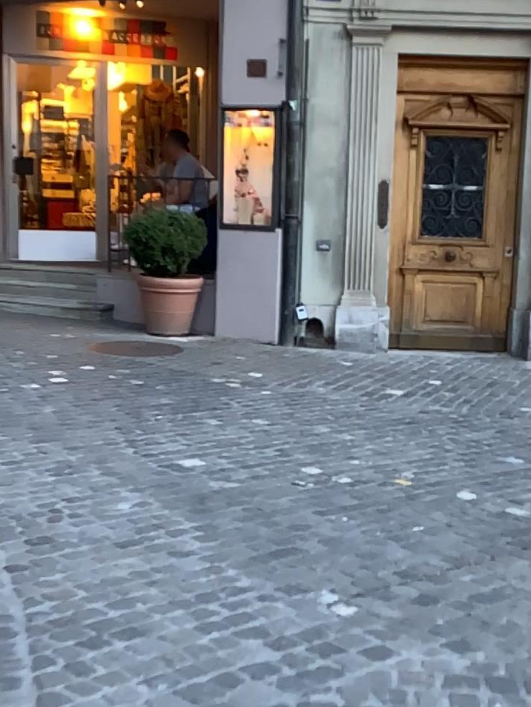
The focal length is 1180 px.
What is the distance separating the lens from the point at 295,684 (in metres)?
2.95

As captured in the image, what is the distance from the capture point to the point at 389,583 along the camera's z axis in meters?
3.75

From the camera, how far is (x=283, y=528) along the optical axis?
14.3 ft

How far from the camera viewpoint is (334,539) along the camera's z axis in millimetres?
4231

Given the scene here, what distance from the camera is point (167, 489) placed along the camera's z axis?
16.0 ft
